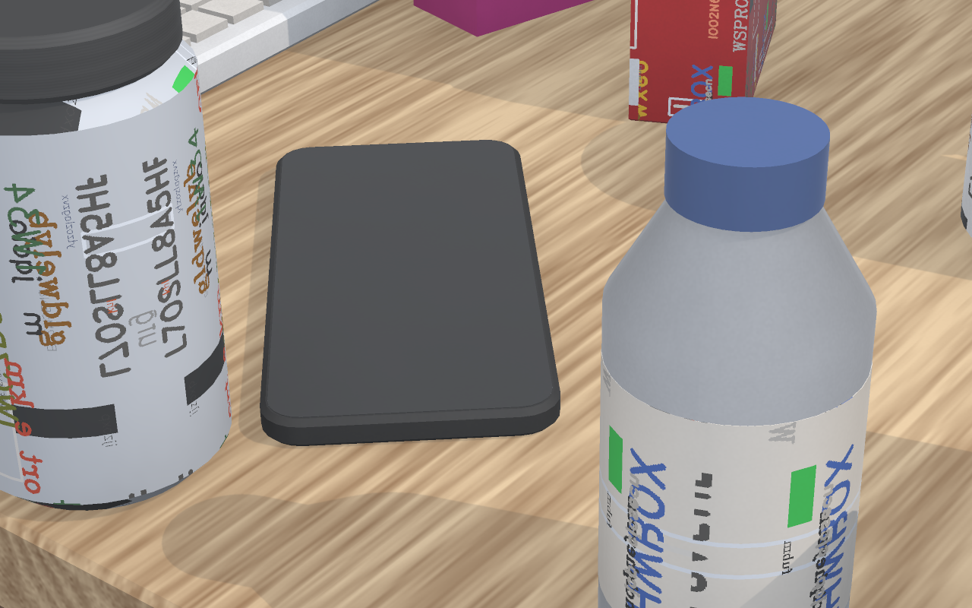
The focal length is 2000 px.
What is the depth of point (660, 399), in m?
0.373
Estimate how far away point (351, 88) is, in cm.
67.3
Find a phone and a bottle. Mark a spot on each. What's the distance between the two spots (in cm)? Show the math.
Phone: pixel (405, 297), depth ≈ 53.5 cm
Bottle: pixel (734, 375), depth ≈ 36.4 cm
Offset across the image ≈ 6.8 cm
Depth offset = 53.5 - 36.4 = 17.1 cm
Straight-line distance = sqrt(offset across the image^2 + depth offset^2) = sqrt(6.8^2 + 17.1^2) = 18.4 cm
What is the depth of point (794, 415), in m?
0.370
